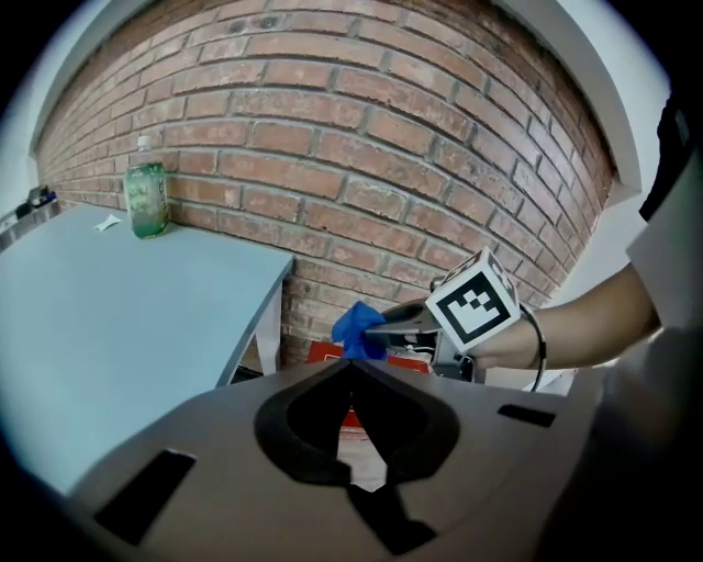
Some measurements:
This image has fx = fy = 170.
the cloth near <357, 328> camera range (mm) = 239
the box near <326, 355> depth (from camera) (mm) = 399
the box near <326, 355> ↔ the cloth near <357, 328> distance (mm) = 213
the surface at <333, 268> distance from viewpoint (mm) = 352
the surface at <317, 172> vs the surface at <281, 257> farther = surface at <281, 257>
